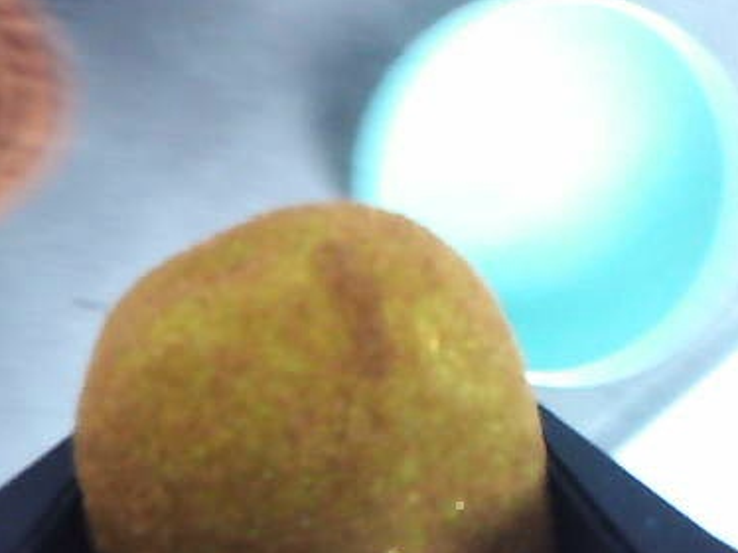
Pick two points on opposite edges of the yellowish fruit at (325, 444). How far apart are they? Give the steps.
Real size ≈ 5.0 cm
Edges: (73, 444), (543, 444)
Apparent size = 543 − 73 = 470 px
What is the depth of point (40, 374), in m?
0.31
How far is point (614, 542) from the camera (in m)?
0.09
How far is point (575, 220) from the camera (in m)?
0.32
